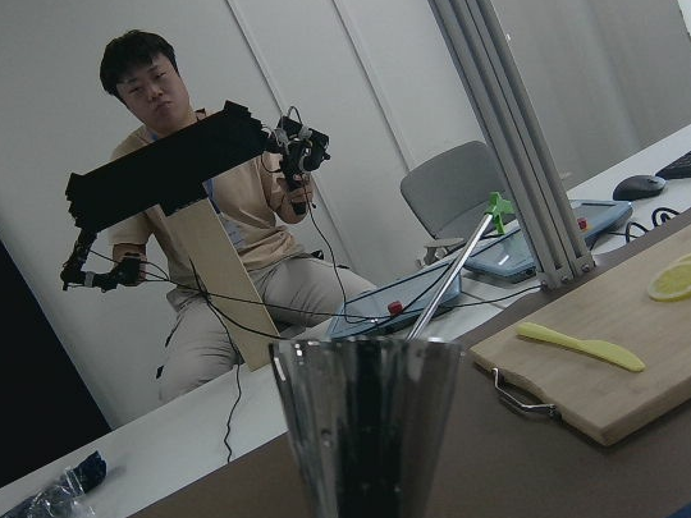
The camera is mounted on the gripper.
depth of pixel (x=396, y=508) (m): 0.13
camera-to-pixel (x=399, y=142) distance (m): 2.72
far object pixel (x=512, y=241) vs pixel (x=623, y=39): pixel (x=623, y=39)
depth of pixel (x=360, y=237) (m): 2.71
distance camera to pixel (x=663, y=24) (m): 2.31
